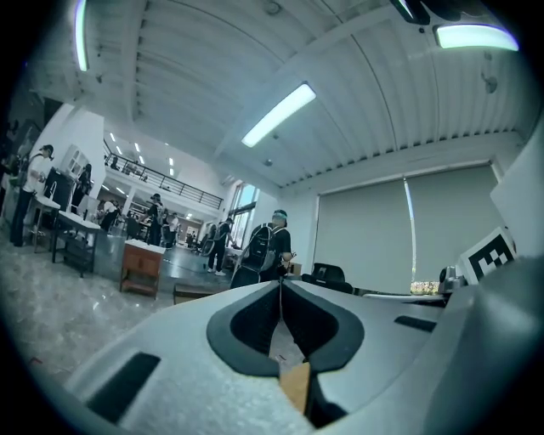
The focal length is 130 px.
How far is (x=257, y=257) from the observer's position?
1302mm

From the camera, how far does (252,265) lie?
1.289 m

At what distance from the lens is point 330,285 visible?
1029mm

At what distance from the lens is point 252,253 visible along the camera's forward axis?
1.340 m

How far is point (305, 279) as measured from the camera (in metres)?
1.257
